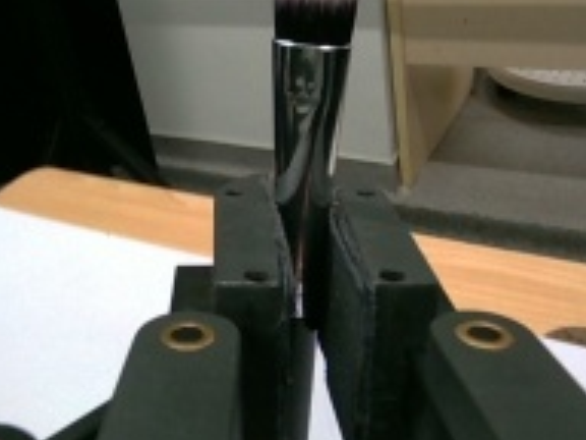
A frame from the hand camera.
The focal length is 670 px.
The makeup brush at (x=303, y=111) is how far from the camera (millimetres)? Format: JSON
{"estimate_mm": 90}
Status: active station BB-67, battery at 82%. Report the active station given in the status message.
The active station is BB-67.
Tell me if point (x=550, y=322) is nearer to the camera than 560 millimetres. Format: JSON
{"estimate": true}
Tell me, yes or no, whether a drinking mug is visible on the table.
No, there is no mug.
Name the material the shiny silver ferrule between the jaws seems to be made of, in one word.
Metal
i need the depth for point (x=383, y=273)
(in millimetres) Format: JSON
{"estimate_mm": 80}
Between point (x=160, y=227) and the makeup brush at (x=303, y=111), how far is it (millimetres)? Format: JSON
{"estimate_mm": 484}
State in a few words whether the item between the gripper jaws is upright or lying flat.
Upright, bristles at the top
